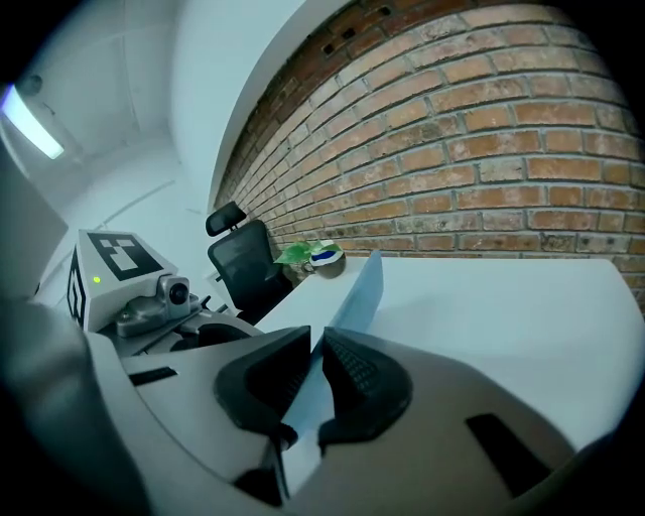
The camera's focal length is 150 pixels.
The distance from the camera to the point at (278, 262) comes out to 15.3 inches.
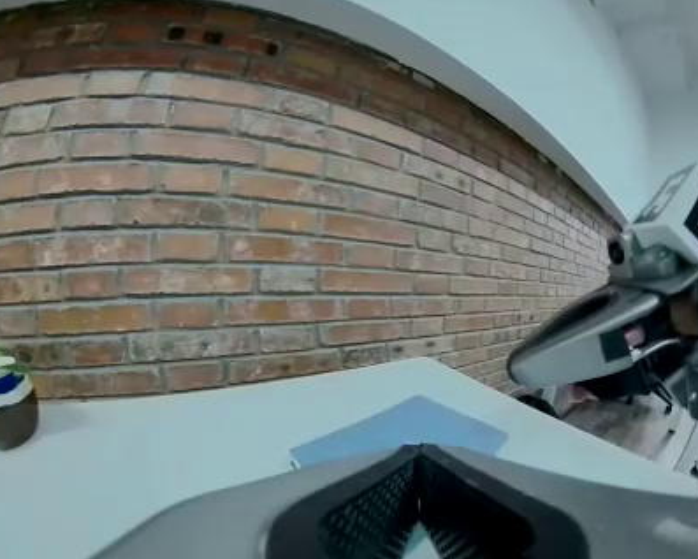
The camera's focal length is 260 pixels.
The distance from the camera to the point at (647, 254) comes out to 4.0 inches.
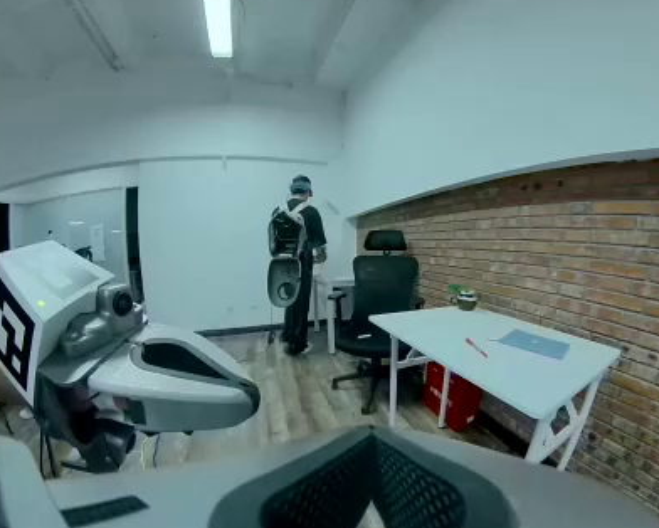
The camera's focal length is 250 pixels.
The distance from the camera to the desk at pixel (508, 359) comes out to 22.3 inches.
